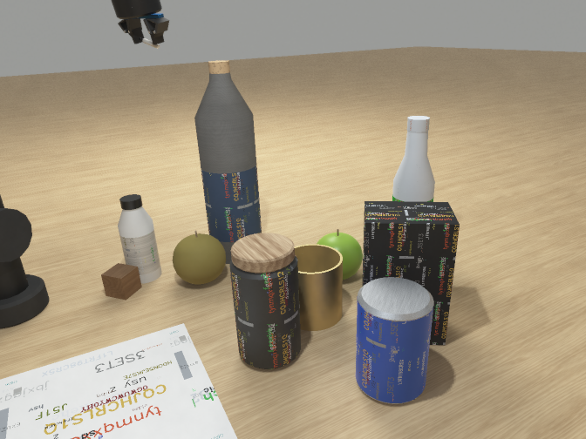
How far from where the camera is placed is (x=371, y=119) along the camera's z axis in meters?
1.759

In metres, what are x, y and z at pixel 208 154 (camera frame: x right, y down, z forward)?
(-0.124, -0.097, 0.670)

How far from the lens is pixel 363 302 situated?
0.435m

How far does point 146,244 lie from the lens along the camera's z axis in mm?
674

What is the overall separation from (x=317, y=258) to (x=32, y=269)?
19.02 inches

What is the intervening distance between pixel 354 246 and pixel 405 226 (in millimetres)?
180

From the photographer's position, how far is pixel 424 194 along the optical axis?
643 millimetres

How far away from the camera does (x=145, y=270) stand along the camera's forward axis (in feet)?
2.250

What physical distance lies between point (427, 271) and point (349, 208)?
0.448 meters

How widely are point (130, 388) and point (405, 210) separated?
36.1 centimetres

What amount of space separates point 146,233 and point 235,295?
0.250 meters

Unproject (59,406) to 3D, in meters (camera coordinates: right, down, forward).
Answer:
(-0.243, 0.195, 0.473)

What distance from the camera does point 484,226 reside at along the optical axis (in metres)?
0.834

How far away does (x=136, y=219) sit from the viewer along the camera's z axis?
25.93 inches

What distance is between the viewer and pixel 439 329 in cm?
52.6

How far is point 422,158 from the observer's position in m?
0.636

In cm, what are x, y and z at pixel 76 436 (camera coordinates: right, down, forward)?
(-20.8, 20.9, 43.7)
